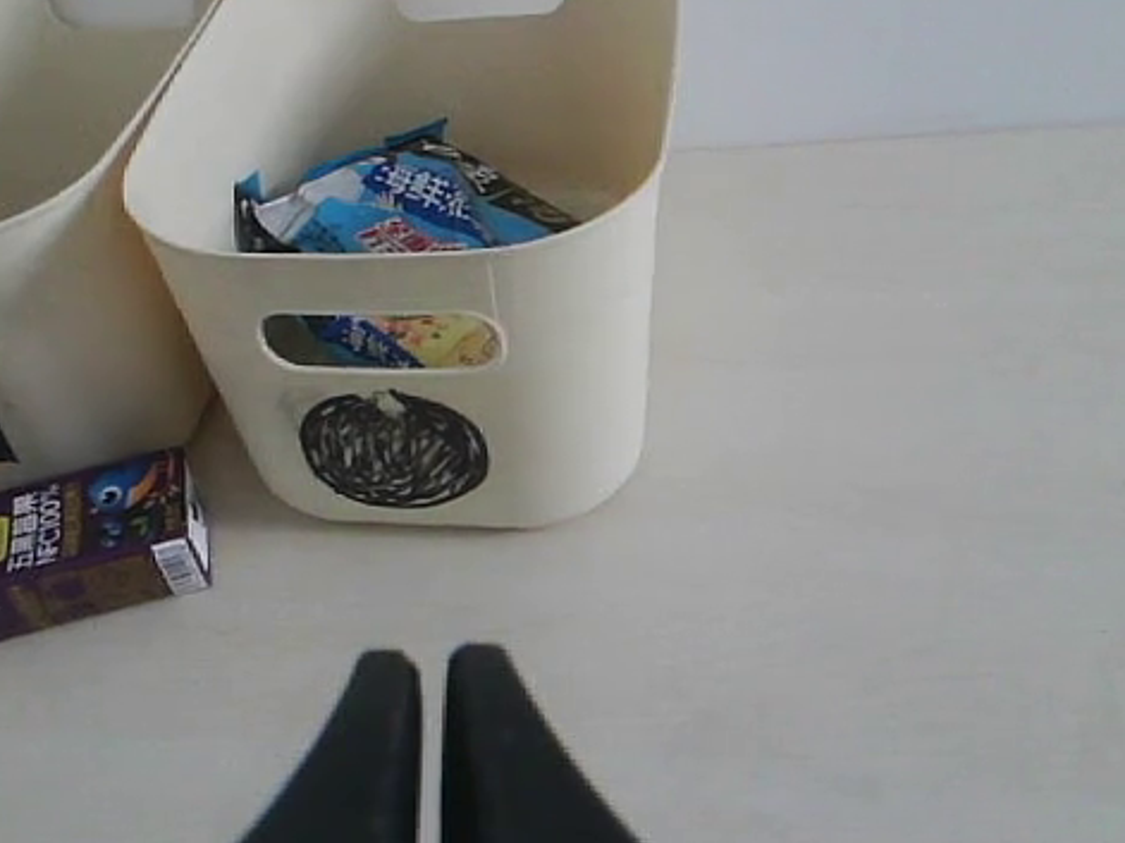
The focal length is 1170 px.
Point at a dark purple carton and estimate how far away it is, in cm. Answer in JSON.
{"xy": [103, 538], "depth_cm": 43.2}
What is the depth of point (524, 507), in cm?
43.4
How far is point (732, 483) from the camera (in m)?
0.450
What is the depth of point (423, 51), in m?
0.558
